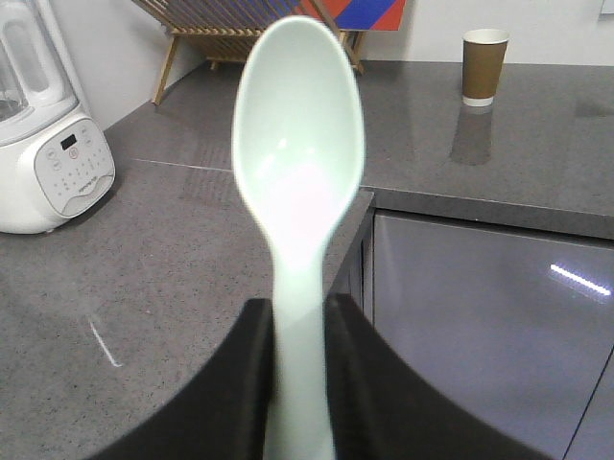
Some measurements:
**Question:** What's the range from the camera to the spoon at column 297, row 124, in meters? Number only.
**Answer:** 0.169

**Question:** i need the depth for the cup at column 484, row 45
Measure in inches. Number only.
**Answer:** 35.2

